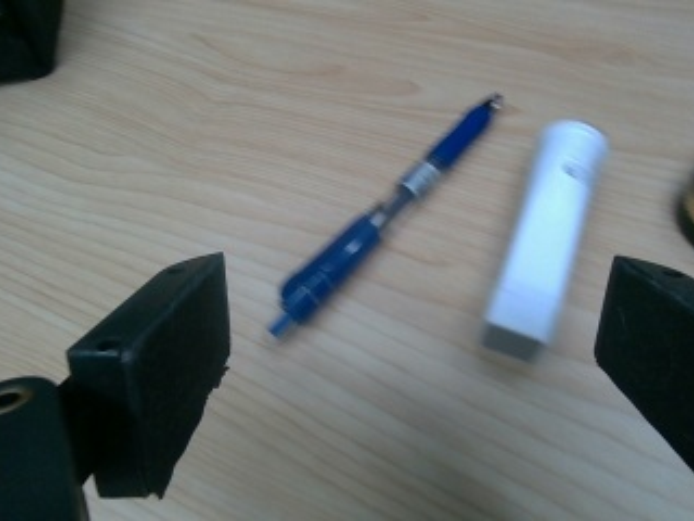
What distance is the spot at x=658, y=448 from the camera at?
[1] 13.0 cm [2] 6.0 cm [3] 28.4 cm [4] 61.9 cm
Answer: [1] 13.0 cm
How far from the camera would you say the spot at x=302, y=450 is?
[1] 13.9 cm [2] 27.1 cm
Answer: [1] 13.9 cm
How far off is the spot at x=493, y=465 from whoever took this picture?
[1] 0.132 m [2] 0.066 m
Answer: [1] 0.132 m
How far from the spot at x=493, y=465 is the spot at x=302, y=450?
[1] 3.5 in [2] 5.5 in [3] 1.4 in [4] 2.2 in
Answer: [4] 2.2 in
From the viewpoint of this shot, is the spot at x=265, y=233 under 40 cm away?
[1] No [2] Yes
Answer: [2] Yes
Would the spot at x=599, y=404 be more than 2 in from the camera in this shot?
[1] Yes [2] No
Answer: [1] Yes
